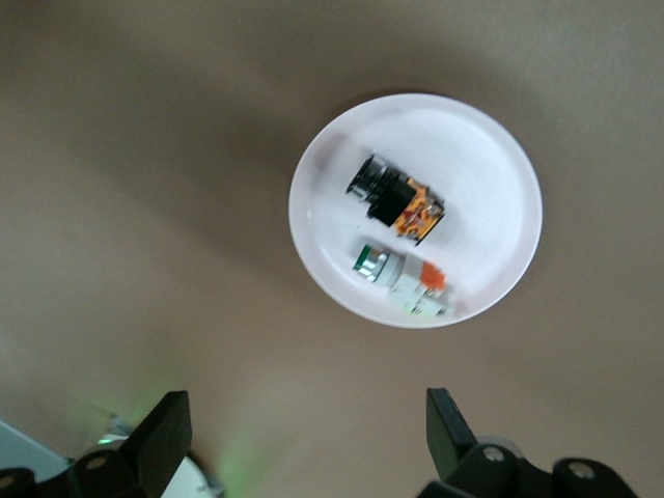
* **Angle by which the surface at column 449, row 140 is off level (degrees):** 7 degrees
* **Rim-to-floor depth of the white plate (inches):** 0.6 inches
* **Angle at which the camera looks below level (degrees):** 60 degrees
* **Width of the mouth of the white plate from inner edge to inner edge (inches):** 6.8 inches
